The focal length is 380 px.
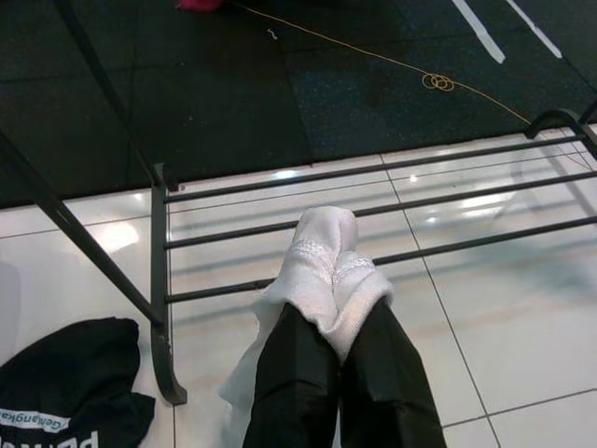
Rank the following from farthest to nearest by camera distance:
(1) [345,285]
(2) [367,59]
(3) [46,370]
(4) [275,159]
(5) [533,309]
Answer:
(2) [367,59] > (4) [275,159] > (5) [533,309] > (3) [46,370] > (1) [345,285]

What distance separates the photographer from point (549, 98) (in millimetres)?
1097

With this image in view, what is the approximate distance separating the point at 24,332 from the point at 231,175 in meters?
0.531

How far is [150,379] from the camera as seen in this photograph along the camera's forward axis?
0.688 meters

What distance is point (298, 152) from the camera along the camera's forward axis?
96.1cm

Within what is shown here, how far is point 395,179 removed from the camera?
0.941 m

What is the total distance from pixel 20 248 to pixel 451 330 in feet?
3.037

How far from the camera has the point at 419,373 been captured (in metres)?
0.067

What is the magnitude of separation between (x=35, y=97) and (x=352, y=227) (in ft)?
4.028

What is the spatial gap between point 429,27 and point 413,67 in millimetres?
228

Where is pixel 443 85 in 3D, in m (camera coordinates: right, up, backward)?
(0.414, 0.410, -1.107)

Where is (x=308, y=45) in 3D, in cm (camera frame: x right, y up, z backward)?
(1.8, 56.4, -118.3)

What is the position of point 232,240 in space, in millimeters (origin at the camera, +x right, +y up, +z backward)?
(-156, -35, -842)

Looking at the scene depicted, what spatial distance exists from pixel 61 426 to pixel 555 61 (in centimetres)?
156.6

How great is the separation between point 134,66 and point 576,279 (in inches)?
50.04

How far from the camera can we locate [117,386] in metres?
0.652

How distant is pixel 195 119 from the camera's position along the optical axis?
101.1cm

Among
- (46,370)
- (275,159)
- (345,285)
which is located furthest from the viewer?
(275,159)

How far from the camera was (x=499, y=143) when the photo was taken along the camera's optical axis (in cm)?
101.8

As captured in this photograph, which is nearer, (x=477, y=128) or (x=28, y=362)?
(x=28, y=362)

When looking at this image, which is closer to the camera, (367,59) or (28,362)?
(28,362)

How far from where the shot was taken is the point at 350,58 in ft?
3.795
